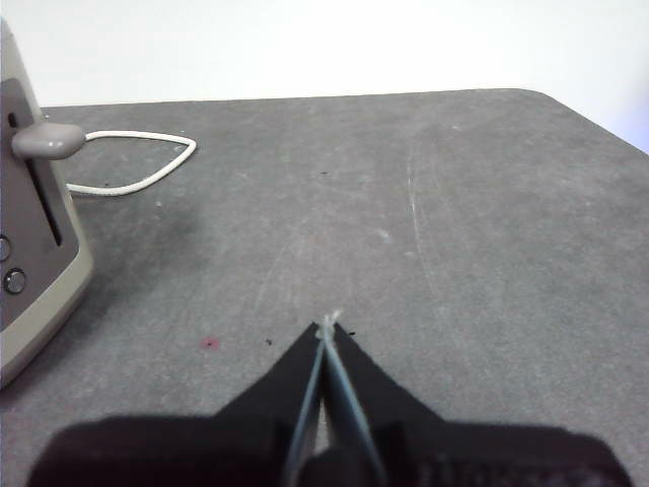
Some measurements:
**Question:** Camera distance of the point at (594, 298)?
**Answer:** 31.9 centimetres

**Question:** depth check: the point at (585, 411) beyond the point at (379, 161)?
**Answer:** No

**Question:** How far do you reckon the point at (585, 411) is from the point at (549, 239)?
**Answer:** 16.9 centimetres

**Question:** what's the gap in depth from the point at (549, 239) to the point at (434, 72)
**Answer:** 33.1 centimetres

**Question:** Tell me how far it is between the point at (379, 161) and the point at (466, 215).
**Answer:** 13.6 centimetres

**Question:** What depth would a depth sensor at the camera report for the point at (466, 215)?
**Answer:** 41.4 centimetres

**Question:** Measure how far the point at (434, 72) and the point at (594, 298) are from each other.
**Answer:** 49.5 centimetres

**Question:** What's the range from the camera to the point at (368, 171)?
**Answer:** 49.2 centimetres

